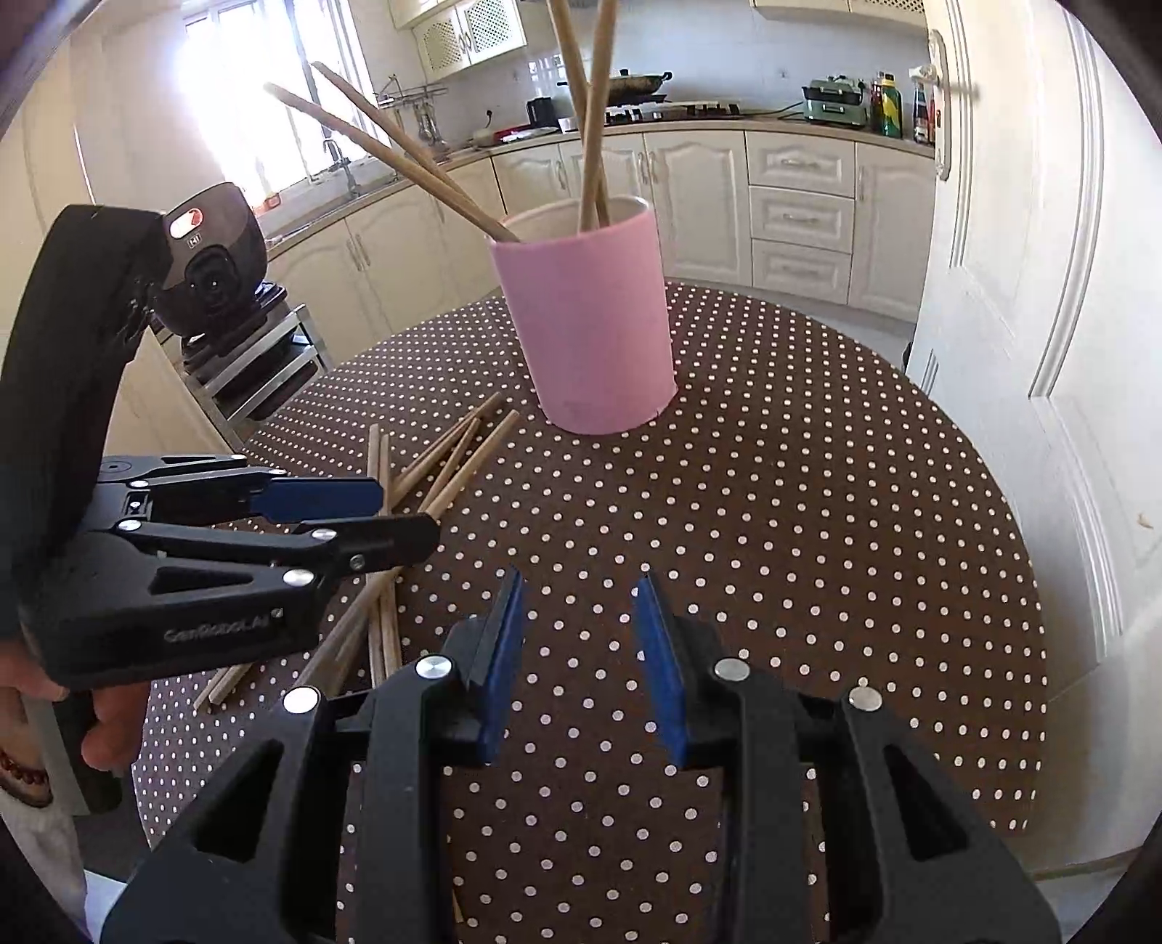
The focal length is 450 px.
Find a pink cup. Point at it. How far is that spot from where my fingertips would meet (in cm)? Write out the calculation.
Where the fingertips would meet: pixel (582, 597), depth ≈ 12.9 cm
Pink cup: pixel (587, 296), depth ≈ 18.0 cm
Forward = object depth − fingertip depth = 18.0 − 12.9 = 5.1 cm
Right of the fingertips ≈ 0.2 cm
Down from the fingertips ≈ -11.1 cm
Distance = √(forward² + right² + down²) = √(5.1² + 0.2² + (-11.1)²) = 12.2 cm
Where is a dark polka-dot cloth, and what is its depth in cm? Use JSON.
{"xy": [805, 502], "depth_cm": 18.1}
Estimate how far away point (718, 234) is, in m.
1.53
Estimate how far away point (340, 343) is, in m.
1.46
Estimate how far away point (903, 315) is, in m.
1.30
